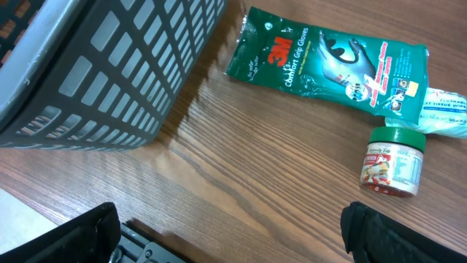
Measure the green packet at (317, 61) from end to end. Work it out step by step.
True size ≈ 29.5 cm
Edges: (238, 44), (426, 86)
Apparent size = √((426 - 238)² + (86 - 44)²) = 193 px
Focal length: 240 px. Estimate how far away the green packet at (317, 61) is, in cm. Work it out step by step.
Depth = focal length × true size / apparent size = 240 × 29.5 / 193 = 36.7 cm
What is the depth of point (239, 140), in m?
0.381
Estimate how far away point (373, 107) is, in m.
0.347
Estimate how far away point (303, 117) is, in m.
0.385
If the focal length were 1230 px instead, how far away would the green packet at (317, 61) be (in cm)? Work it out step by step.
Depth = focal length × true size / apparent size = 1230 × 29.5 / 193 = 188.0 cm
